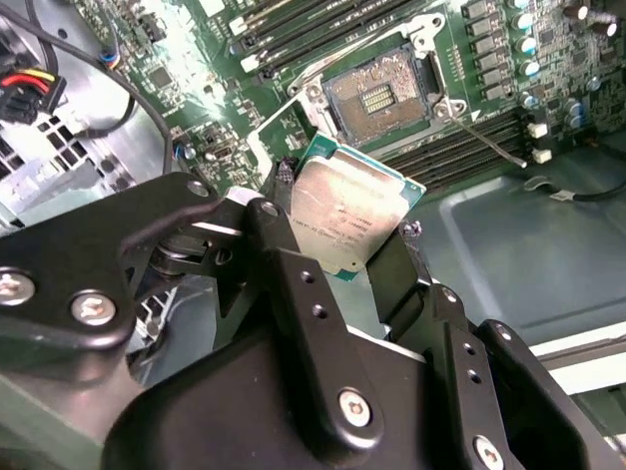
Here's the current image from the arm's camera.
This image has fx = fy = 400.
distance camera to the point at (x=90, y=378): 61 millimetres.
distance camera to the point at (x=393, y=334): 129 millimetres.
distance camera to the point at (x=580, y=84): 251 millimetres.
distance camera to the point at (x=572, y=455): 84 millimetres.
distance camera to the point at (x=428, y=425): 77 millimetres.
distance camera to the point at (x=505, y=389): 104 millimetres.
